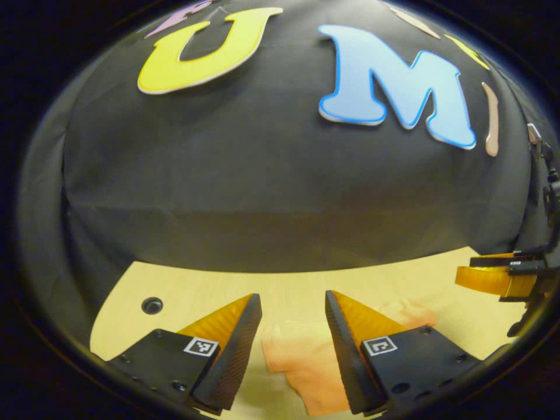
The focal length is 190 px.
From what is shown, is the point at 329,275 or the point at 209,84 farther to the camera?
the point at 329,275

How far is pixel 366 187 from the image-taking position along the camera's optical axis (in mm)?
326

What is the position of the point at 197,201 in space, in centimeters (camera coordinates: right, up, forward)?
(-15.5, 1.9, 32.5)

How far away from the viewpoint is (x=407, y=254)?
42.0cm

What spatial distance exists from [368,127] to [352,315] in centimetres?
32.7

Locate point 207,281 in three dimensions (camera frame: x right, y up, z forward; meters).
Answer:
(-0.173, -0.188, 0.385)

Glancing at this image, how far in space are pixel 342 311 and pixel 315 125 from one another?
29.4cm

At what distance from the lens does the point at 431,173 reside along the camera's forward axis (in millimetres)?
311

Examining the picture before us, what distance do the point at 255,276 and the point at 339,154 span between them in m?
0.347

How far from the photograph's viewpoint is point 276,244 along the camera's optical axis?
37.6cm

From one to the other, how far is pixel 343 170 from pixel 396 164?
4.68 inches

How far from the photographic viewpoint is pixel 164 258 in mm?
397

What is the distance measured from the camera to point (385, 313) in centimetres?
28.3

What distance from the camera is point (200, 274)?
1.325 ft

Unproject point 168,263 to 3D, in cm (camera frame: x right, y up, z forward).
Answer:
(-29.5, -15.6, 40.5)

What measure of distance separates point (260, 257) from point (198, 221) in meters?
0.157

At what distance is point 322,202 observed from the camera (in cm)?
33.7

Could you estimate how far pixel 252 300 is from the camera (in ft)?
0.386

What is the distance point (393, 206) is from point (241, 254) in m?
0.349

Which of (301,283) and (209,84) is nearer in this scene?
(209,84)

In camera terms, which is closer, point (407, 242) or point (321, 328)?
point (321, 328)
